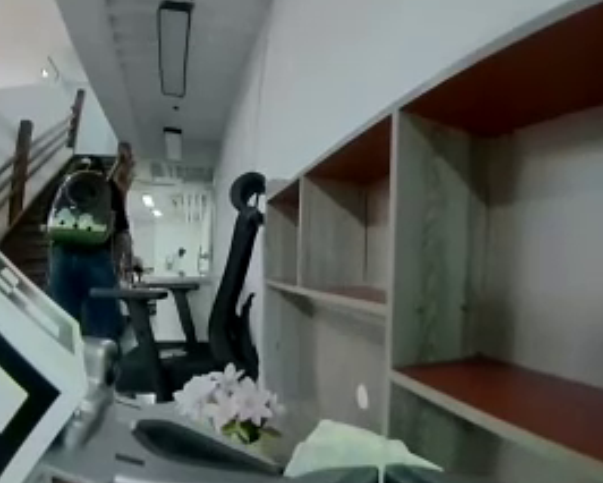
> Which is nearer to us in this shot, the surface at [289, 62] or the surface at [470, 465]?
the surface at [470, 465]
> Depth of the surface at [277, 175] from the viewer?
1.37 metres
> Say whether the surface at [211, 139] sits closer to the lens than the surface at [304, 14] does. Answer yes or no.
no
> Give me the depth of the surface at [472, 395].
0.23 metres
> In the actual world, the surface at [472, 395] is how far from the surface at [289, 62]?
1.45 metres
